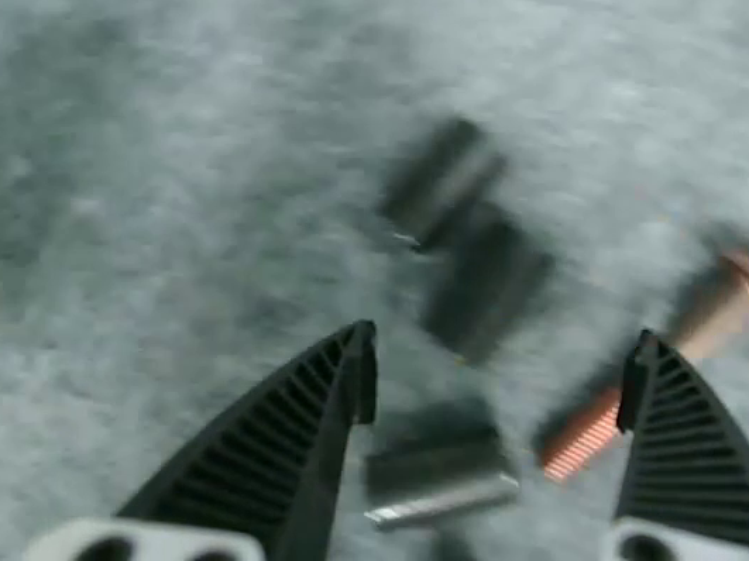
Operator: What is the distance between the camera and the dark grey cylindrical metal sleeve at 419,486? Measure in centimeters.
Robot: 14.4 centimeters
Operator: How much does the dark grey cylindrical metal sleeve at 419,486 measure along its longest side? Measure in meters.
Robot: 0.033 meters
